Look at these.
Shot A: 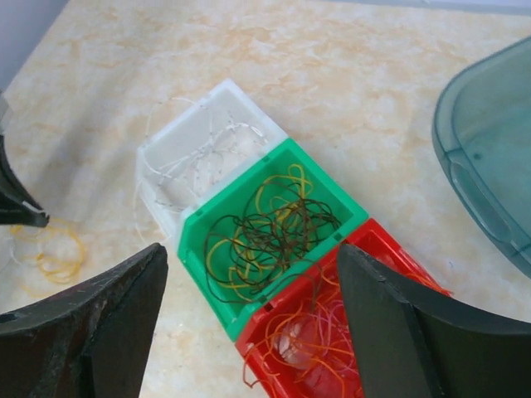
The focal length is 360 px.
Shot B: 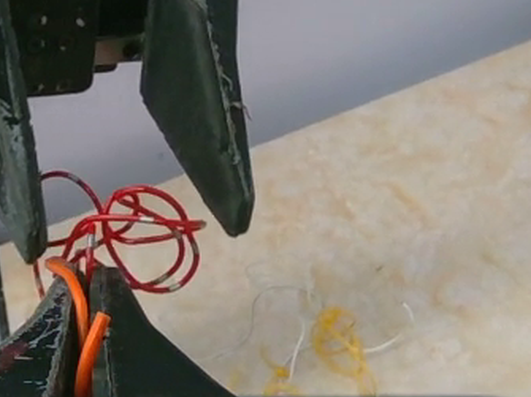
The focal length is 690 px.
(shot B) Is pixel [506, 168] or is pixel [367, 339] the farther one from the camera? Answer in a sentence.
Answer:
Measured from the camera, the farther of pixel [506, 168] and pixel [367, 339] is pixel [506, 168].
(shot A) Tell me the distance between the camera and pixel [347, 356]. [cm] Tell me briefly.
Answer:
The image puts pixel [347, 356] at a depth of 33.2 cm.
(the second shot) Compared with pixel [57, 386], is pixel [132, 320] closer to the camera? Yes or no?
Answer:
no
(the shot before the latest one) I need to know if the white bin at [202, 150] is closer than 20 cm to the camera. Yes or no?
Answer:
no
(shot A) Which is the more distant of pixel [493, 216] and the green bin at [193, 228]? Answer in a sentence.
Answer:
Of the two, pixel [493, 216] and the green bin at [193, 228], the farther is the green bin at [193, 228].
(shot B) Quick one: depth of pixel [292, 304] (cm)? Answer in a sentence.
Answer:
The estimated depth of pixel [292, 304] from the camera is 57.9 cm.
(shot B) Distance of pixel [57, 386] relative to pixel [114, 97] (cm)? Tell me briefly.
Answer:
From pixel [114, 97] to pixel [57, 386] it is 63.9 cm.
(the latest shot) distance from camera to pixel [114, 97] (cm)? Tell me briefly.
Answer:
Along the camera's viewing axis, pixel [114, 97] is 69.3 cm out.
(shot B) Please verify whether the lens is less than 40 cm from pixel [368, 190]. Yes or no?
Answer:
no
